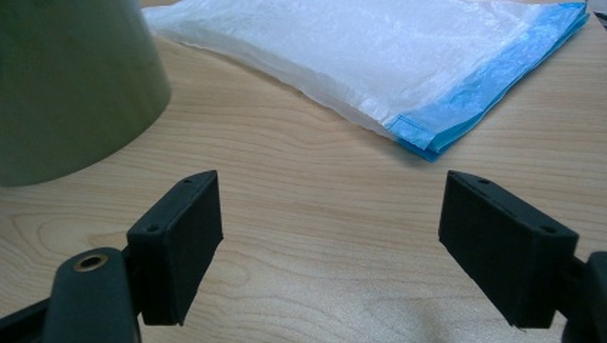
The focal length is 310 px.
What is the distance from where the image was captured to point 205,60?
0.325m

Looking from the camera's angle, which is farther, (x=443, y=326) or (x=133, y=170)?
(x=133, y=170)

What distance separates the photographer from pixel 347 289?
0.132 m

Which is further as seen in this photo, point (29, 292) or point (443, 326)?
point (29, 292)

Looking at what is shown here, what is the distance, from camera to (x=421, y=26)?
0.979 ft

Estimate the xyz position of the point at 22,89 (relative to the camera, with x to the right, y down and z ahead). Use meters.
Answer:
(-0.159, -0.047, 0.176)

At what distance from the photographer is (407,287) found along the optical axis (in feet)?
0.420

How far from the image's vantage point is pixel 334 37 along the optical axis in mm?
312

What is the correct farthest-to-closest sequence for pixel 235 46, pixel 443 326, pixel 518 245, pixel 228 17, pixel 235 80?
pixel 228 17
pixel 235 46
pixel 235 80
pixel 443 326
pixel 518 245

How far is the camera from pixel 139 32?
21.7 centimetres

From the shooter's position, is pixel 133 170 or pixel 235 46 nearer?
pixel 133 170

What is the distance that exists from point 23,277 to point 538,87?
1.070 feet

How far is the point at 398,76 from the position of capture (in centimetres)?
23.9

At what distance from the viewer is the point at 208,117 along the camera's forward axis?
0.244m

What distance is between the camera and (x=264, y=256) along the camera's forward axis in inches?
5.88

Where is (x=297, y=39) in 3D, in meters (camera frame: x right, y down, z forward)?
(-0.006, -0.138, 0.325)

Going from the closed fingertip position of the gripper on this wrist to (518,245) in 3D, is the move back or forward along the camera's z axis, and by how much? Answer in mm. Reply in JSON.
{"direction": "back", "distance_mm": 44}

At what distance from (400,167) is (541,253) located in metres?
0.113

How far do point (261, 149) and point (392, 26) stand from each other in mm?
204

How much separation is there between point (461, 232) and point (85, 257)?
9.3cm

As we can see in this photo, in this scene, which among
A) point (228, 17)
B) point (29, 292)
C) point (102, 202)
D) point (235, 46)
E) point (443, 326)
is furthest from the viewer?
point (228, 17)

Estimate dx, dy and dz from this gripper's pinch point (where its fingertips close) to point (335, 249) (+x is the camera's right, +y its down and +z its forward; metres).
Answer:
(0.007, 0.030, 0.034)

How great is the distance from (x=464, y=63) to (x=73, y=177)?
29.8 centimetres

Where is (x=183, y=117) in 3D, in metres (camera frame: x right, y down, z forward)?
(-0.095, -0.043, 0.249)

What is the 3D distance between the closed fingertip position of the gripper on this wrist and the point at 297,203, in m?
0.059

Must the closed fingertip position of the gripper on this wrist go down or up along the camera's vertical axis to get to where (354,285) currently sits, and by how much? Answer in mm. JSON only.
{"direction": "down", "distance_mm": 42}

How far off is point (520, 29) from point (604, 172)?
16.6 centimetres
